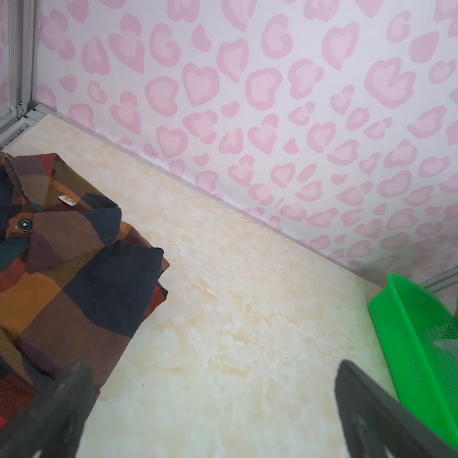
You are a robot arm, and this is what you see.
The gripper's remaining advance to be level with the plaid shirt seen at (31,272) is 5.5 in.
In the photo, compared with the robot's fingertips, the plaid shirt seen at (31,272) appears higher.
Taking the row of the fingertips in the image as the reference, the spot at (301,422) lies below it.
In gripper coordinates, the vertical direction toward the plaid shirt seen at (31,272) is down.
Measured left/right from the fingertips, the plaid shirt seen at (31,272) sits 6.6 in to the left.
